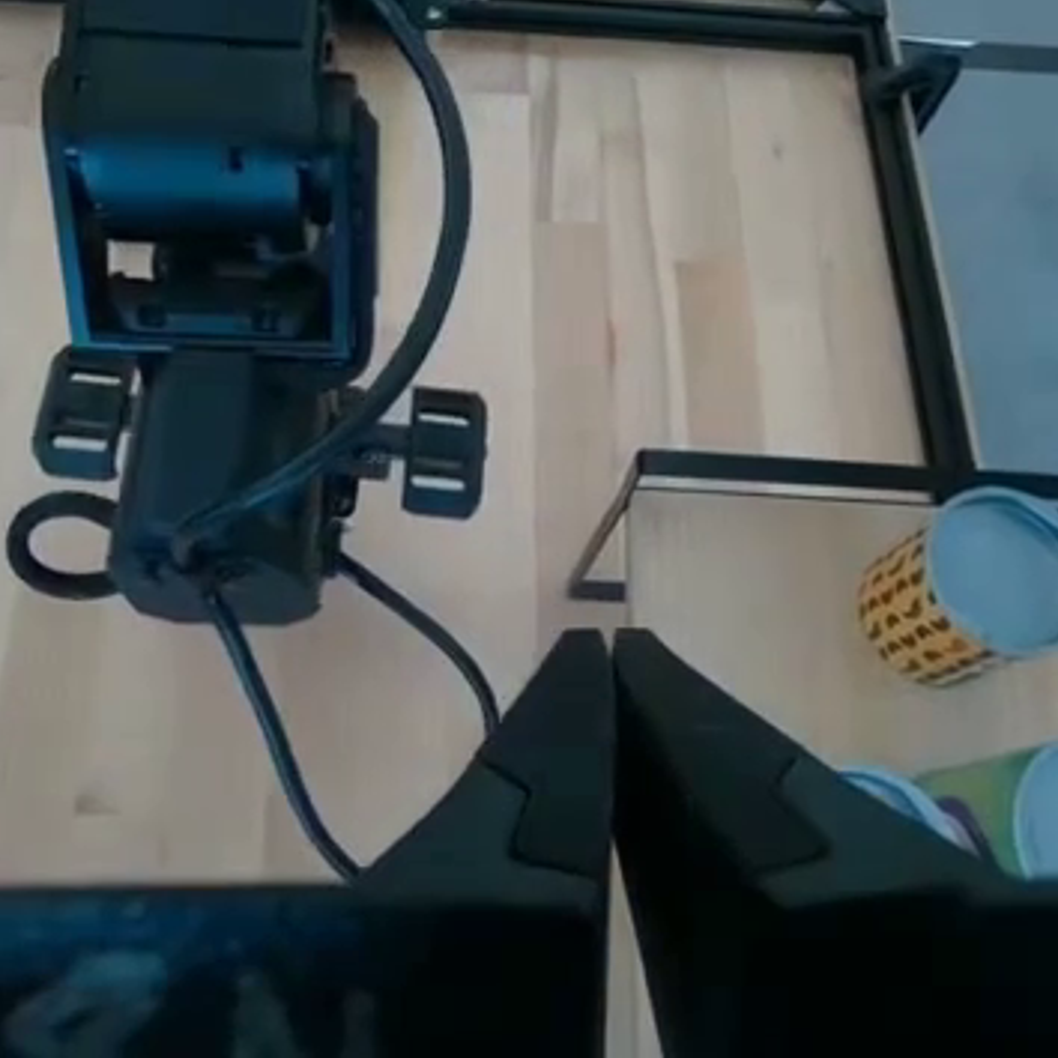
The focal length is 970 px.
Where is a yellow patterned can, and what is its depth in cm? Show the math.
Position in the image: (975, 593)
Opposite edges: (945, 504), (995, 661)
Size in the image = √((995 − 945)² + (661 − 504)²) = 165 px
Real size ≈ 5.8 cm
Depth = focal length × real size / size in the image = 970 × 5.8 / 165 = 34.1 cm
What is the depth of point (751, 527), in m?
0.405
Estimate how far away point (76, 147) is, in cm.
22.9
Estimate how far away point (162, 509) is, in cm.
25.1
